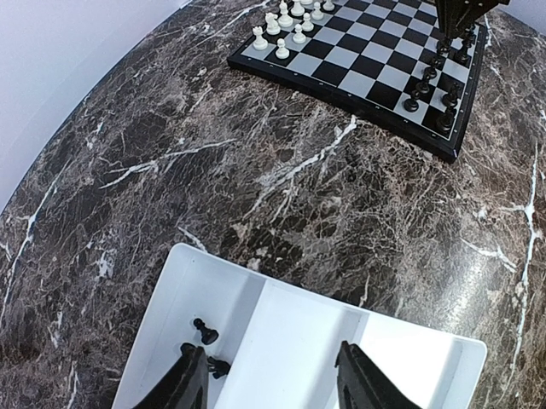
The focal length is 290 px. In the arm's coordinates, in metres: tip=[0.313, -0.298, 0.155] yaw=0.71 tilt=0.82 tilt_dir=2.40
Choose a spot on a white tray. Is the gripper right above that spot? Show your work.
White tray: pixel (283, 331)
Where the gripper would land: (294, 338)
Gap right in the image ≈ -0.009 m
Gap up in the image ≈ 0.005 m
Image right, in the arm's axes = (cos(yaw), sin(yaw)) = (cos(0.71), sin(0.71)) = (0.758, 0.652)
Image up, in the arm's axes = (-sin(yaw), cos(yaw)) = (-0.652, 0.758)
Move = gap right × image right + gap up × image up = -0.009 × (0.758, 0.652) + 0.005 × (-0.652, 0.758) = (-0.010, -0.002) m
New position = tip + move = (0.313, -0.298) + (-0.010, -0.002) = (0.303, -0.300) m
Length of the move = √((-0.010)² + (-0.002)²) = 0.010 m
Lined up (within 0.02 m)? 0.010 < 0.02, so yes
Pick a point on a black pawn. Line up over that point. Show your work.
Black pawn: pixel (209, 336)
Where the gripper would land: (294, 338)
Gap right in the image ≈ -0.068 m
Gap up in the image ≈ 0.002 m
Image right, in the arm's axes = (cos(yaw), sin(yaw)) = (cos(0.71), sin(0.71)) = (0.758, 0.652)
Image up, in the arm's axes = (-sin(yaw), cos(yaw)) = (-0.652, 0.758)
Move = gap right × image right + gap up × image up = -0.068 × (0.758, 0.652) + 0.002 × (-0.652, 0.758) = (-0.053, -0.043) m
New position = tip + move = (0.313, -0.298) + (-0.053, -0.043) = (0.260, -0.341) m
Length of the move = √((-0.053)² + (-0.043)²) = 0.068 m
Lined up to begin with (within 0.02 m)? 0.068 ≥ 0.02, so no
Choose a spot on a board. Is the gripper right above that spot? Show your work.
Board: pixel (364, 55)
Where the gripper would land: (294, 338)
Gap right in the image ≈ 0.100 m
Gap up in the image ≈ 0.288 m
Image right, in the arm's axes = (cos(yaw), sin(yaw)) = (cos(0.71), sin(0.71)) = (0.758, 0.652)
Image up, in the arm's axes = (-sin(yaw), cos(yaw)) = (-0.652, 0.758)
Move = gap right × image right + gap up × image up = 0.100 × (0.758, 0.652) + 0.288 × (-0.652, 0.758) = (-0.112, 0.284) m
New position = tip + move = (0.313, -0.298) + (-0.112, 0.284) = (0.201, -0.014) m
Length of the move = √((-0.112)² + 0.284²) = 0.305 m
Lined up (within 0.02 m)? 0.305 ≥ 0.02, so no
